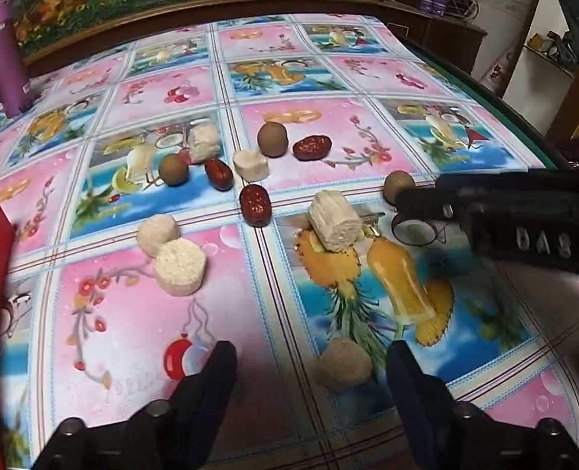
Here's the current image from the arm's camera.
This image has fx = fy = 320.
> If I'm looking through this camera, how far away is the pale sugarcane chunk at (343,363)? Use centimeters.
~12.5cm
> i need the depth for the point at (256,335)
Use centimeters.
~14.6cm
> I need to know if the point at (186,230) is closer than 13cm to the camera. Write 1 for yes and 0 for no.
0
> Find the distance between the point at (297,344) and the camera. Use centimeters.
~14.4cm
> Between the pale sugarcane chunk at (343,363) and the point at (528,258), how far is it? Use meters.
~0.086m
